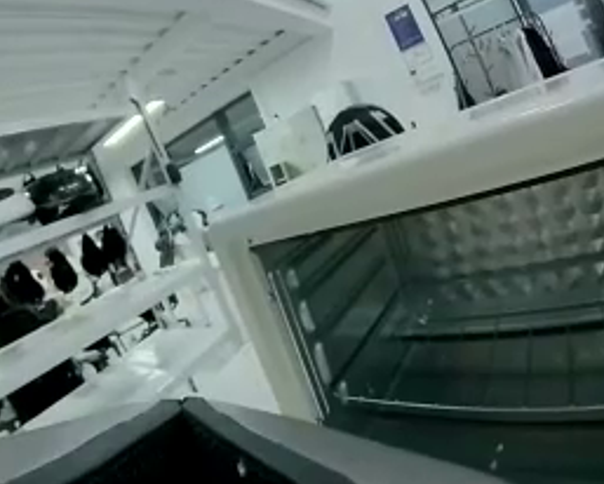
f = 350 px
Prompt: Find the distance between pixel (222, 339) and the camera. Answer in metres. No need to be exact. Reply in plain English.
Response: Roughly 1.7m.

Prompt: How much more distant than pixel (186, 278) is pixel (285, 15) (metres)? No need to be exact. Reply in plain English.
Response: It's 1.5m farther away.

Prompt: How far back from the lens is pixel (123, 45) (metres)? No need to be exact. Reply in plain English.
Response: Close to 2.6m.

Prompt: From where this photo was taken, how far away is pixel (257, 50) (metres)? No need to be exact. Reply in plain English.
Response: That's 4.2m.

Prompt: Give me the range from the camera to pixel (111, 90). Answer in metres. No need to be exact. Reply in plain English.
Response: Approximately 3.3m.

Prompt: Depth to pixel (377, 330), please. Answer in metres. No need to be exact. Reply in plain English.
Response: 0.4m.

